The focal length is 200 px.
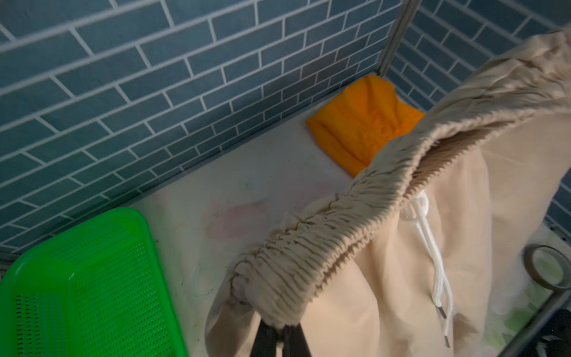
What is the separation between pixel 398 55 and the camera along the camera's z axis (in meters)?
0.666

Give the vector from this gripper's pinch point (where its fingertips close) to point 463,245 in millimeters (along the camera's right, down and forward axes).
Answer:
(198, 0, 118)

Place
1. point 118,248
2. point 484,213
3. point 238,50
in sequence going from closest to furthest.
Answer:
point 484,213 < point 238,50 < point 118,248

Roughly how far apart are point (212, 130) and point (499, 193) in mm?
555

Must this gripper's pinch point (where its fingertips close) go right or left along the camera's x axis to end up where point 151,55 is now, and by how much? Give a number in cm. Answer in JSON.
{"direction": "left", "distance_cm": 21.5}

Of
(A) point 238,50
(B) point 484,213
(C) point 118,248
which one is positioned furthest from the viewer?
(C) point 118,248

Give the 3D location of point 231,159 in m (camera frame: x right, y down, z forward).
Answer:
(-0.147, -0.098, 0.621)

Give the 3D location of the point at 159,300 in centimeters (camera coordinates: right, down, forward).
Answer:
(-26.6, 22.3, 44.9)

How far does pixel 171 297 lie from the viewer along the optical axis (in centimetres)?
46.5

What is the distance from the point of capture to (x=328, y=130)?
631 mm

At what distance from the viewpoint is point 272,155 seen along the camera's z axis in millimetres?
629

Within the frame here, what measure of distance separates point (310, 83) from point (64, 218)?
0.735m

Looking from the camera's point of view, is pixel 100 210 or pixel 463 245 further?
pixel 100 210

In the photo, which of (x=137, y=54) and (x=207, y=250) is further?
(x=207, y=250)

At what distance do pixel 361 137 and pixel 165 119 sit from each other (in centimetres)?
51.3

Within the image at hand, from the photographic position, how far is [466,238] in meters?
0.211

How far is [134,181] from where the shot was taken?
0.518 m

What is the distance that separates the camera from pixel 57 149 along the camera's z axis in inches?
14.26

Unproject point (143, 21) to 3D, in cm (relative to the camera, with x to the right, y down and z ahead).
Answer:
(-20.4, -24.5, 30.5)

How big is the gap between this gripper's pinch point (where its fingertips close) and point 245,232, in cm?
44.1

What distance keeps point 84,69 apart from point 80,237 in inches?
12.98

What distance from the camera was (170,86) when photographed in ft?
1.298

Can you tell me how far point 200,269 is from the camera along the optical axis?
48.7cm

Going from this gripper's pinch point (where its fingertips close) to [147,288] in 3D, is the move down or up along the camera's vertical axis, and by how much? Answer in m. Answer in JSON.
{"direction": "down", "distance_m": 0.154}

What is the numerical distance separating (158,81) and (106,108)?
0.326 ft

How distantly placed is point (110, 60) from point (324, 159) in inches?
20.49

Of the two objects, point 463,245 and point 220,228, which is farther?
point 220,228
